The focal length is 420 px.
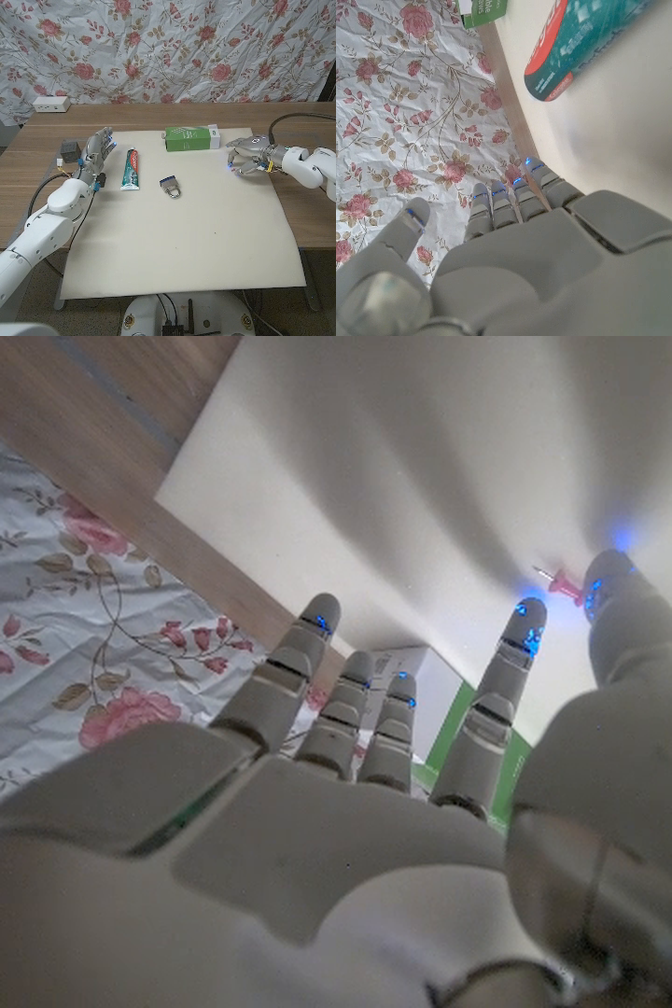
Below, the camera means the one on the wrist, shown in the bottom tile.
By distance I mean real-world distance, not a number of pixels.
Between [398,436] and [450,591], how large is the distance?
2.93 inches

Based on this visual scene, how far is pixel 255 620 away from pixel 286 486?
303 millimetres

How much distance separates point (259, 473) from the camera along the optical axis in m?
0.21

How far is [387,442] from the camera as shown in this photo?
0.492ft

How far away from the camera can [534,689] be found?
0.23 m

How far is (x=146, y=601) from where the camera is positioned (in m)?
0.53

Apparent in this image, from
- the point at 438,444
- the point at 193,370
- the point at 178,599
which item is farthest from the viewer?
the point at 178,599

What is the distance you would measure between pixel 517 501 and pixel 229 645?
47.2 centimetres

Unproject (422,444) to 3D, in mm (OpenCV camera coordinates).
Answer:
(30, -71, 140)

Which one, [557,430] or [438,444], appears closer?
[557,430]

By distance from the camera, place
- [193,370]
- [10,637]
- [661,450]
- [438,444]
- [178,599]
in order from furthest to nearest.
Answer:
[178,599] → [10,637] → [193,370] → [438,444] → [661,450]

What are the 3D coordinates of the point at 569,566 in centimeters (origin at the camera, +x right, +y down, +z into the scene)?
(8.5, -3.6, 13.8)

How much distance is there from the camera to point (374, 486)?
6.79 inches

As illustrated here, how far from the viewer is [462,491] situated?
14.4cm

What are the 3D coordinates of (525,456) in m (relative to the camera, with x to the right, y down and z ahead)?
(0.057, -0.060, 0.117)

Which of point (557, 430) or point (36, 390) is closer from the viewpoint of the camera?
point (557, 430)

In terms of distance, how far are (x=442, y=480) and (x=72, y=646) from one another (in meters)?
0.46

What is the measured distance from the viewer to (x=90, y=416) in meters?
0.30

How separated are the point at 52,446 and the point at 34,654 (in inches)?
7.35

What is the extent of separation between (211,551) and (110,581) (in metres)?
0.17

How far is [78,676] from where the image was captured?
50.3 centimetres

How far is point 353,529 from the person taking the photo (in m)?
0.21

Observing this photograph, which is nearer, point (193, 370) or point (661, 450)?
point (661, 450)
